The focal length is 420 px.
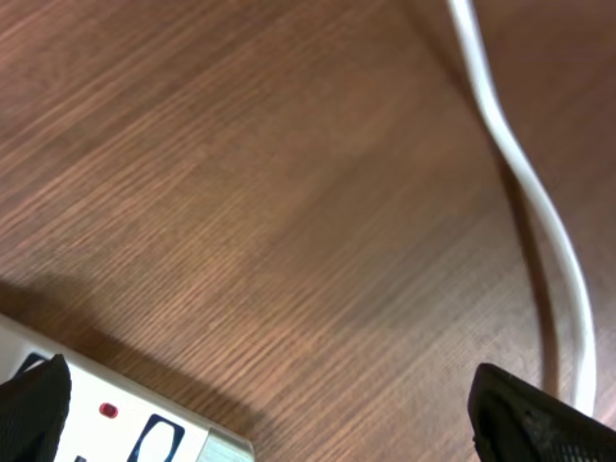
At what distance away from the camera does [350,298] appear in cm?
20.1

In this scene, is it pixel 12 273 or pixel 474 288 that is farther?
pixel 474 288

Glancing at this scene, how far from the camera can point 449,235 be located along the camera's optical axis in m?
0.214

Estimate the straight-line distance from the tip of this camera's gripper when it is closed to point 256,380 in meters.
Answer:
0.100

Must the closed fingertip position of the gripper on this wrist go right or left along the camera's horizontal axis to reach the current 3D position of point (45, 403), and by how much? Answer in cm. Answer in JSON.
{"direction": "left", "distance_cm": 4.5}

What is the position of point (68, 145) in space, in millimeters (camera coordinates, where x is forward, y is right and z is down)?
(186, -113, -40)

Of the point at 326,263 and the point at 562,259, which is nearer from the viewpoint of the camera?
the point at 326,263

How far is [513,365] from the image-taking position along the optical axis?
8.33 inches

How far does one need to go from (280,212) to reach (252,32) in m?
0.094

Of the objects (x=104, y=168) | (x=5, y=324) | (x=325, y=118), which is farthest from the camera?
(x=325, y=118)

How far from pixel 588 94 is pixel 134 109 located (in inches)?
9.53

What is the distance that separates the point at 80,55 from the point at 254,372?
0.174 metres

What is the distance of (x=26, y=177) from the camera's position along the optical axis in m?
0.181

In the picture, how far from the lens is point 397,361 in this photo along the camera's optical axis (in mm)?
201

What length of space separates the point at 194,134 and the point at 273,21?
0.241ft

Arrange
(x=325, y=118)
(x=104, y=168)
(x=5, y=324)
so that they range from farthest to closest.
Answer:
(x=325, y=118) > (x=104, y=168) > (x=5, y=324)

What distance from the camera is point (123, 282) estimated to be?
0.183 meters

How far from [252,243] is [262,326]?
0.039 metres

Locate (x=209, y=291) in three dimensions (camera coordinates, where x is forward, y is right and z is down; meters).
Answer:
(0.189, -0.046, 0.028)

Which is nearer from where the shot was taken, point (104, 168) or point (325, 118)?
point (104, 168)

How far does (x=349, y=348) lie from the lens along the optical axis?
0.198 meters

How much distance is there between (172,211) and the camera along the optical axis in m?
0.191

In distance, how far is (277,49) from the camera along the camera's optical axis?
211 millimetres

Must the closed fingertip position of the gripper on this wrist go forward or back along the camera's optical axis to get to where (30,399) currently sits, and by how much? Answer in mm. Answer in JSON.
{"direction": "back", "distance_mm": 20}

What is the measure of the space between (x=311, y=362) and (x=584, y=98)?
20.6 centimetres

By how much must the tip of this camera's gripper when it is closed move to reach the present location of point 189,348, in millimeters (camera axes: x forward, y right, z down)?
(90, -45, 19)

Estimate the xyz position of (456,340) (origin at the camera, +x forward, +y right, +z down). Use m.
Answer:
(0.208, 0.071, 0.053)
